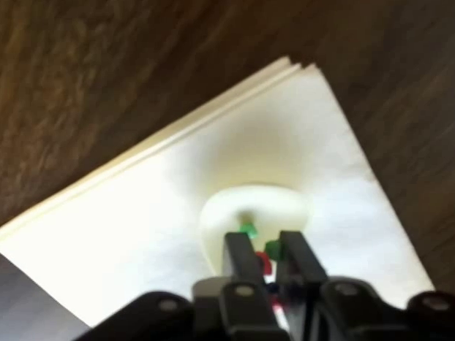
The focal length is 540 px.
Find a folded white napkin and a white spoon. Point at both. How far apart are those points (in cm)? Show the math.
Folded white napkin: pixel (131, 238), depth: about 19.2 cm
White spoon: pixel (271, 202), depth: about 17.9 cm
Difference in the image plane: about 4.9 cm
Depth difference = 19.2 - 17.9 = 1.3 cm
Straight-line distance = sqrt(difference in the image plane^2 + depth difference^2) = sqrt(4.9^2 + 1.3^2) = 5.1 cm
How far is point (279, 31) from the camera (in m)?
0.142
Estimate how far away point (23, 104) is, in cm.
15.5
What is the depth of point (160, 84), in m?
0.152
